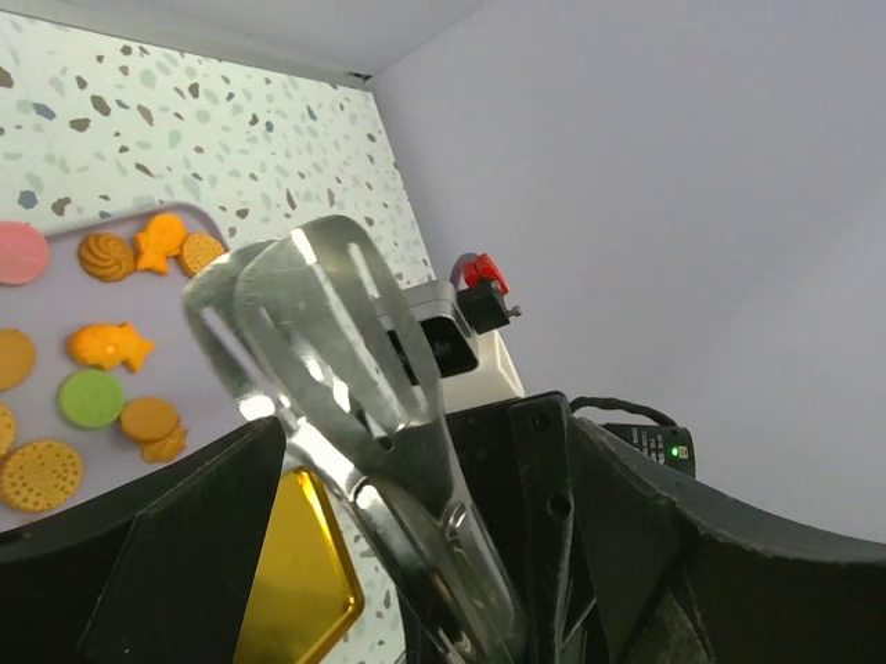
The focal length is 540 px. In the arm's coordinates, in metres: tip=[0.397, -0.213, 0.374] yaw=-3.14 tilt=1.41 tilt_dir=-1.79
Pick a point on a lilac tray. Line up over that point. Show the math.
Lilac tray: at (65, 300)
Going straight down, the gripper lands at: (422, 425)
Gap right in the image ≈ 0.004 m
Gap up in the image ≈ 0.163 m
Image right, in the arm's axes = (cos(yaw), sin(yaw)) = (cos(-3.14), sin(-3.14)) = (-1.000, -0.002)
Image up, in the arm's axes = (-sin(yaw), cos(yaw)) = (0.002, -1.000)
Move = gap right × image right + gap up × image up = 0.004 × (-1.000, -0.002) + 0.163 × (0.002, -1.000) = (-0.004, -0.163) m
New position = tip + move = (0.397, -0.213) + (-0.004, -0.163) = (0.393, -0.376) m
Length of the move = √((-0.004)² + (-0.163)²) = 0.163 m
Lined up already (within 0.02 m)? 0.163 ≥ 0.02, so no
